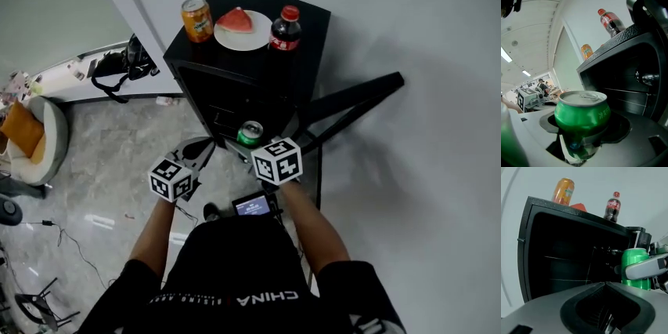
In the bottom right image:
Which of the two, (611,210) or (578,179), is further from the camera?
(578,179)

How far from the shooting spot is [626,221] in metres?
0.646

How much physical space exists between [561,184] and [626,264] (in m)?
0.322

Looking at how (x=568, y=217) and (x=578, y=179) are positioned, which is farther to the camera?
(x=578, y=179)

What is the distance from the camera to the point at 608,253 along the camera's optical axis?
32.2 cm

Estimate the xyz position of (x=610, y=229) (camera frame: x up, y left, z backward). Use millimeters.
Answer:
(69, -83, -235)

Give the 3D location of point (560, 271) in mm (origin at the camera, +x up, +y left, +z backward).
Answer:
(-140, 163, -528)

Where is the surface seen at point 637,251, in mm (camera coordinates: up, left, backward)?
(-4, -109, -136)

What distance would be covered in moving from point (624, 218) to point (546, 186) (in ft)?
2.378

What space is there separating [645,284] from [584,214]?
228 millimetres

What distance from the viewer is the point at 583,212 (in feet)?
0.674

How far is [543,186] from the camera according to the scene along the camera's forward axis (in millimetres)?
420

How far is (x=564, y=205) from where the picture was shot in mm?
192

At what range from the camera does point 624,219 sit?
665 millimetres

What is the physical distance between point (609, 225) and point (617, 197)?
172 mm

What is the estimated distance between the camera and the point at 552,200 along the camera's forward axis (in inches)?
9.19

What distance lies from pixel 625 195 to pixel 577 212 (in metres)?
0.760

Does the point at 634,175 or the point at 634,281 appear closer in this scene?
the point at 634,281

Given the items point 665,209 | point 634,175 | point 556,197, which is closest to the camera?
point 556,197

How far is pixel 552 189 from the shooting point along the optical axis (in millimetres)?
447

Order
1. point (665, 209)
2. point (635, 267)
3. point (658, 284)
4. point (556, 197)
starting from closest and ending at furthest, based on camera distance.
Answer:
point (635, 267), point (658, 284), point (556, 197), point (665, 209)

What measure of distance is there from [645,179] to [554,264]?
112.9 cm

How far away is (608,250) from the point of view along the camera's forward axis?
1.047 ft
